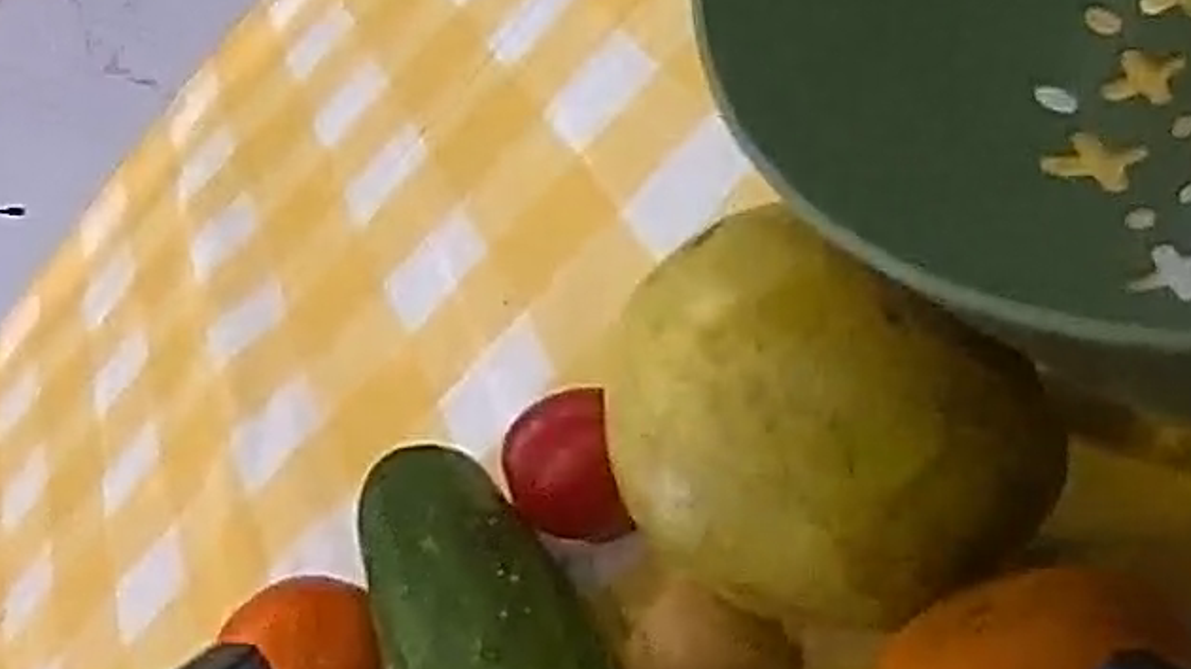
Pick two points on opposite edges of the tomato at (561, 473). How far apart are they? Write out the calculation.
Actual size ≈ 2.6 cm
Opposite edges: (543, 398), (577, 539)
Apparent size = √((577 - 543)² + (539 - 398)²) = 145 px
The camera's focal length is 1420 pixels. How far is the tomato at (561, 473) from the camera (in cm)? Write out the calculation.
Distance from the camera = focal length · actual size / apparent size = 1420 · 2.6 / 145 = 25.5 cm
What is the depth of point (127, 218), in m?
0.517
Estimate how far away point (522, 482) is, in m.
0.255
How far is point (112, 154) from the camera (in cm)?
162.6
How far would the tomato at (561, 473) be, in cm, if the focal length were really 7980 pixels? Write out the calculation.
Distance from the camera = focal length · actual size / apparent size = 7980 · 2.6 / 145 = 143.1 cm
